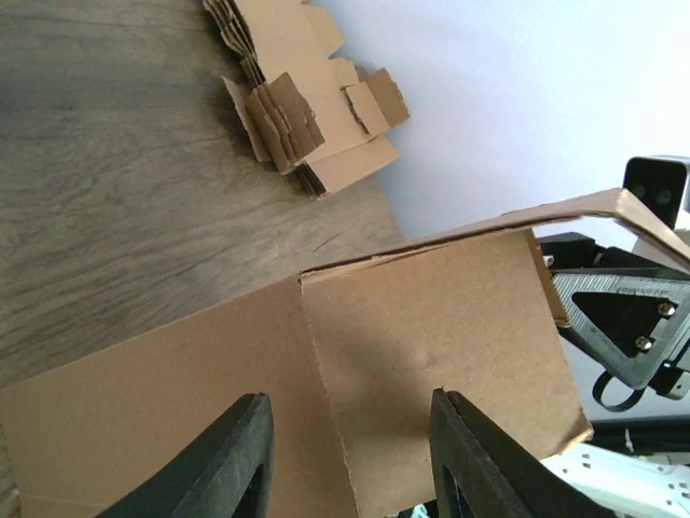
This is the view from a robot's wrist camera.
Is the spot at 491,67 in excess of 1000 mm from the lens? no
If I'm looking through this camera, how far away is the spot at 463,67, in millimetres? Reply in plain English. The z-distance from the camera to the spot at 463,67 is 644 mm.
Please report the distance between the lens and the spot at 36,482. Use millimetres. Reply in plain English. The spot at 36,482 appears at a camera distance of 224 mm.
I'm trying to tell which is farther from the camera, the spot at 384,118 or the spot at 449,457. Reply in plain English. Ranking the spot at 384,118 and the spot at 449,457 by depth, the farther comes out as the spot at 384,118.
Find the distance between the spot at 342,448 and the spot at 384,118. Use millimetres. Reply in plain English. The distance of the spot at 342,448 from the spot at 384,118 is about 664 mm.
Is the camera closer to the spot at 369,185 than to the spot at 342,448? no
